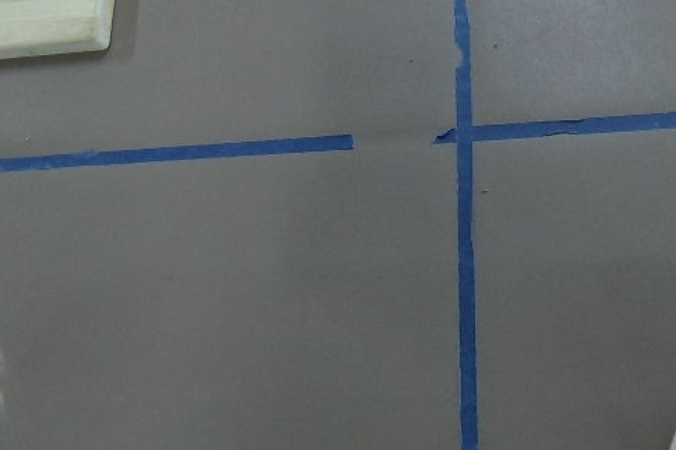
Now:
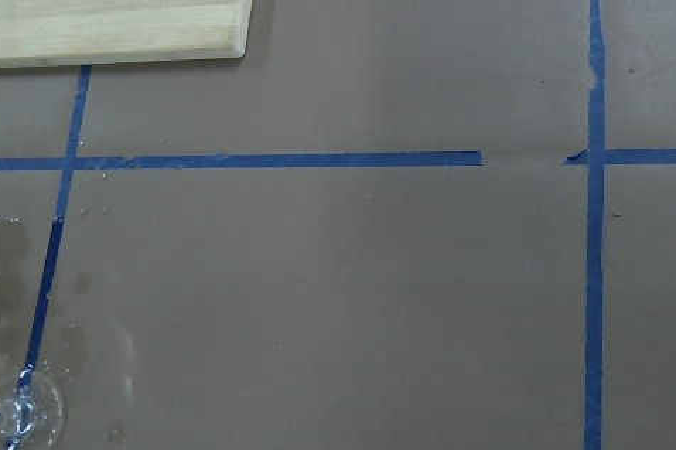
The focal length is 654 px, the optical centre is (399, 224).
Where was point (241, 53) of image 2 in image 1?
[105, 44]
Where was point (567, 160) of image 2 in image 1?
[436, 139]
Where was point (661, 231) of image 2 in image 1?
[528, 205]
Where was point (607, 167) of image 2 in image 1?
[474, 144]
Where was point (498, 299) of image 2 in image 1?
[373, 283]
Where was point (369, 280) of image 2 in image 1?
[245, 273]
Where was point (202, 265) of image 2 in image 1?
[73, 268]
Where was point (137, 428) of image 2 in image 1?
[12, 442]
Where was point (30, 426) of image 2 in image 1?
out of view
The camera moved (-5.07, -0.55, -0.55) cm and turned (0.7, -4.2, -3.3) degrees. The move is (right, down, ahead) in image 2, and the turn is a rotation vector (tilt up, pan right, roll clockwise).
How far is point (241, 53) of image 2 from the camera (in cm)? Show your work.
Same point in image 1: (105, 44)
Lens distortion: small
With the camera's turn undone = (105, 44) rotated by (-0.7, 4.2, 3.3) degrees = (172, 43)
Disparity in x = 172 - 241 = -69 px
Pixels from centre = 172 - 399 = -227 px
Depth = (focal length × move right - pixels from centre × move ahead) / disparity = (654 × (-5.07) - (-227) × (-0.55)) / (-69) = (-3315.78 - 124.85) / (-69) = -3440.63 / (-69) = 49.9 cm
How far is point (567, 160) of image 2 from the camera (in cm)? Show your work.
Same point in image 1: (436, 139)
Lens distortion: small
With the camera's turn undone = (436, 139) rotated by (-0.7, 4.2, 3.3) degrees = (489, 150)
Disparity in x = 489 - 567 = -78 px
Pixels from centre = 489 - 399 = 90 px
Depth = (focal length × move right - pixels from centre × move ahead) / disparity = (654 × (-5.07) - 90 × (-0.55)) / (-78) = (-3315.78 - (-49.5)) / (-78) = -3266.28 / (-78) = 41.9 cm
